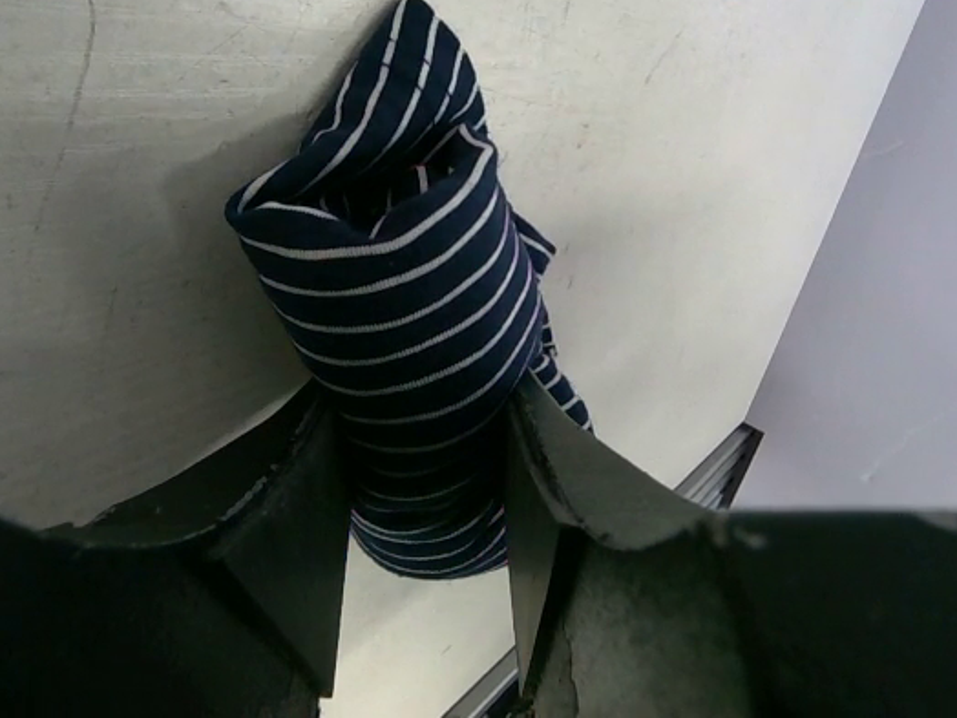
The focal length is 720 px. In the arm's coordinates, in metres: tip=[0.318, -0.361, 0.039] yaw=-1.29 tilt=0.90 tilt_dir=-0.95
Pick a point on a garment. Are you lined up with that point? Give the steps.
Garment: pixel (389, 247)
Spot straight below the gripper: (355, 324)
Gap right in the picture ≈ -0.022 m, ignoring height (the point only appears right of the landing spot because of the viewpoint)
Gap up in the picture ≈ 0.046 m
Picture right, in the arm's axes = (cos(yaw), sin(yaw)) = (cos(-1.29), sin(-1.29)) = (0.277, -0.961)
Picture up, in the arm's axes = (-sin(yaw), cos(yaw)) = (0.961, 0.277)
Move = gap right × picture right + gap up × picture up = -0.022 × (0.277, -0.961) + 0.046 × (0.961, 0.277) = (0.038, 0.034) m
Target = tip + move = (0.318, -0.361) + (0.038, 0.034) = (0.356, -0.327) m
Length of the move = √(0.038² + 0.034²) = 0.051 m
Lined up (within 0.02 m)? 0.051 ≥ 0.02, so no
